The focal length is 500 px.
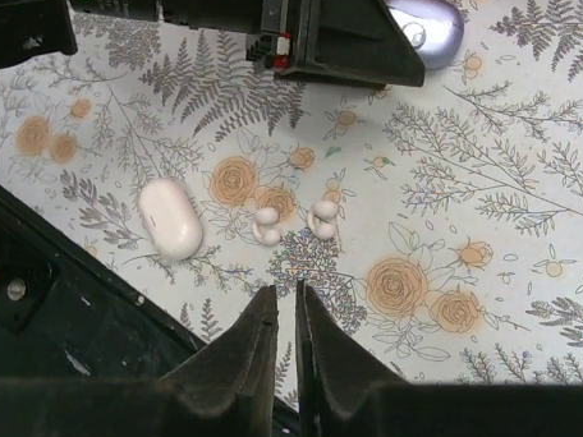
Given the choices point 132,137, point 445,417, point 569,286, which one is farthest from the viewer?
point 132,137

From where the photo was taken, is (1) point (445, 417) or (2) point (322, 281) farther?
(2) point (322, 281)

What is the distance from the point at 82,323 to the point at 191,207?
0.14 meters

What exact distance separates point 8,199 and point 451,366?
0.41 meters

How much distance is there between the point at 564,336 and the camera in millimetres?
298

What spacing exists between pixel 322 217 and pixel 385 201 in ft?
0.15

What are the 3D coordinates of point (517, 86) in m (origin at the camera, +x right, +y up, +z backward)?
(0.151, 0.089, -0.338)

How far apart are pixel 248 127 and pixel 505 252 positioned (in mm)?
209

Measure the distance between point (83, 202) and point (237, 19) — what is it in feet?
0.75

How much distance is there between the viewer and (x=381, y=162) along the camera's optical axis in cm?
35.6

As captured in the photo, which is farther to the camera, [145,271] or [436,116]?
[145,271]

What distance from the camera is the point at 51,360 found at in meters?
0.41

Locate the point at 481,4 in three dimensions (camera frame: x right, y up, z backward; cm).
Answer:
(13.4, 15.1, -35.7)

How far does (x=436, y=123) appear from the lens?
1.148ft

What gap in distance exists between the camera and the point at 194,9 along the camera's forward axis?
28.3cm

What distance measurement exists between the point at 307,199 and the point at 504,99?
0.493ft

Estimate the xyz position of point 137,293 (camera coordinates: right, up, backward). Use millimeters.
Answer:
(-123, -60, -399)

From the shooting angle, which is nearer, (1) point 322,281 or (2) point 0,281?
(1) point 322,281

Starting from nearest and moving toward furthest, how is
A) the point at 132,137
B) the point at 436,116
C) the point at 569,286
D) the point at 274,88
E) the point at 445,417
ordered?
the point at 445,417 < the point at 569,286 < the point at 436,116 < the point at 274,88 < the point at 132,137

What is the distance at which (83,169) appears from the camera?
0.44 metres

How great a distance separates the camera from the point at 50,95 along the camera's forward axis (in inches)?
18.50

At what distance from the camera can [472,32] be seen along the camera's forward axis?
355 millimetres

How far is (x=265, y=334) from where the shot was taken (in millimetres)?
110
